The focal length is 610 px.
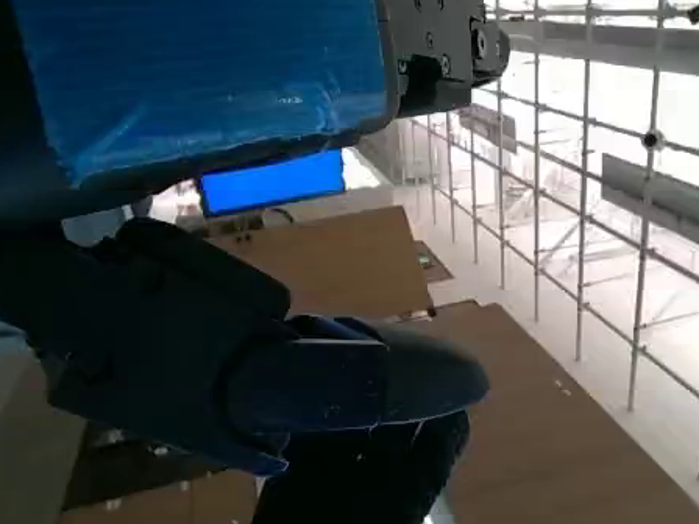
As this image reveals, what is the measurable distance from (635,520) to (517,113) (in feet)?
8.526

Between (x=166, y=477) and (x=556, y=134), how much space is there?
8.957ft

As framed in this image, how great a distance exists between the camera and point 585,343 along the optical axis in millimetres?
3236

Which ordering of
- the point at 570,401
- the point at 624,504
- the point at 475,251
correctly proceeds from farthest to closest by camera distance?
1. the point at 475,251
2. the point at 570,401
3. the point at 624,504

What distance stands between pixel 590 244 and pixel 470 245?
1.161 meters

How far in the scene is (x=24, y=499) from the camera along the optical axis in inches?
87.67

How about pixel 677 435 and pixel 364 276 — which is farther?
pixel 364 276

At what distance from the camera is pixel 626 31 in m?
2.731

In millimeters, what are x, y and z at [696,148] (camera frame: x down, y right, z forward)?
(-491, 1507, 2517)

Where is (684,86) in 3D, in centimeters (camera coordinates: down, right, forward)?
(-78.3, 149.2, 258.0)

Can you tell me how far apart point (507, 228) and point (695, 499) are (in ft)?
7.166

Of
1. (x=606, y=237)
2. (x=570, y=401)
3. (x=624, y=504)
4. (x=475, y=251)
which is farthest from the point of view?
(x=475, y=251)

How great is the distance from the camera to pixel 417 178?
16.754ft

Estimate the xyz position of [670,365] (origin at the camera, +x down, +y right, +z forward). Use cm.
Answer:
(50.0, 154.2, 282.9)

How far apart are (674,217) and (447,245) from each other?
2.020 meters

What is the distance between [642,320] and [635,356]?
0.207 m

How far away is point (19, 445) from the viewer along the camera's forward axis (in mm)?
2294

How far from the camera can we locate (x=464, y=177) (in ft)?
15.189

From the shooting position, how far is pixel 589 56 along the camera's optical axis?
302.2 centimetres

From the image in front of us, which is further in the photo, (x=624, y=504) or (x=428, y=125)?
(x=428, y=125)

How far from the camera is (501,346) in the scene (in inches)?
122.38

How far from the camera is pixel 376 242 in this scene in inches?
144.18

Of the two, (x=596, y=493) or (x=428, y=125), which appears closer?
(x=596, y=493)
